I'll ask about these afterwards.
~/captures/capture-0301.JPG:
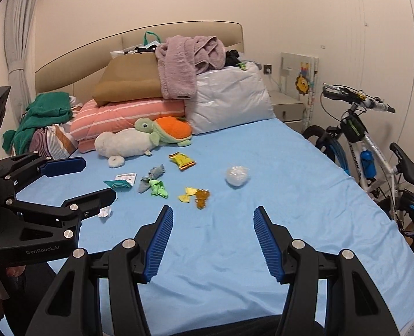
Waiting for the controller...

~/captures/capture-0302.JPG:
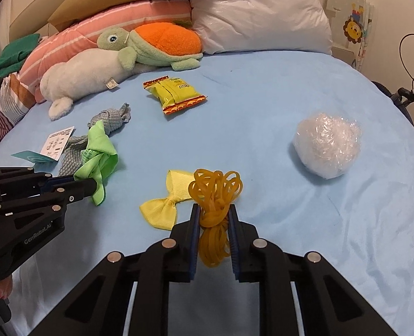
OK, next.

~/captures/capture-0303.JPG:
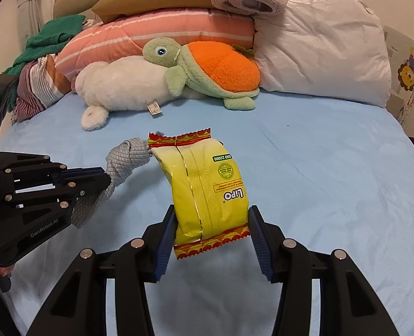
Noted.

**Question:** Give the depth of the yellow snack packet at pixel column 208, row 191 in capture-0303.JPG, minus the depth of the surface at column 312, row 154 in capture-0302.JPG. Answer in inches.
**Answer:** -1.4 in

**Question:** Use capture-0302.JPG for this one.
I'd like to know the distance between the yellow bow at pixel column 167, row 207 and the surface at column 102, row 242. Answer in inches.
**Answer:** approx. 2.9 in

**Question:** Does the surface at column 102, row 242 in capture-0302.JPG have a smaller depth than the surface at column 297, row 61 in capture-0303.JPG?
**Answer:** yes

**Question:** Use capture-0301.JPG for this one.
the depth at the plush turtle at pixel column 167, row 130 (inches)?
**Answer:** approx. 28.9 in

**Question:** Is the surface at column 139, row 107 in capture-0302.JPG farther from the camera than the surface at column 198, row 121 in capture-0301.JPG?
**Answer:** no

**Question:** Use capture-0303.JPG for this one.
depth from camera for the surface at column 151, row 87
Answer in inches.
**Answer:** approx. 11.8 in

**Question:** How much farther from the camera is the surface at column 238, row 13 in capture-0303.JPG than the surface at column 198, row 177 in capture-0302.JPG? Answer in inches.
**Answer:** 5.9 in

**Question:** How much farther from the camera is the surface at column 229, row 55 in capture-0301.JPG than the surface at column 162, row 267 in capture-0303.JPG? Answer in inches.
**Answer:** 27.7 in

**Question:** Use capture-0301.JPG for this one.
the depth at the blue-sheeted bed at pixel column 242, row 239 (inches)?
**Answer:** approx. 15.8 in

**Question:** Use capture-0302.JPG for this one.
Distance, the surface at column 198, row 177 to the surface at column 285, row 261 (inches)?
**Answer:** approx. 3.4 in

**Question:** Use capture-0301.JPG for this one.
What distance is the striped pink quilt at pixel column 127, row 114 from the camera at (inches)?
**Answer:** approx. 29.5 in

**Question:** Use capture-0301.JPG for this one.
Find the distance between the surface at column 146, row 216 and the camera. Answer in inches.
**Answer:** approx. 18.7 in

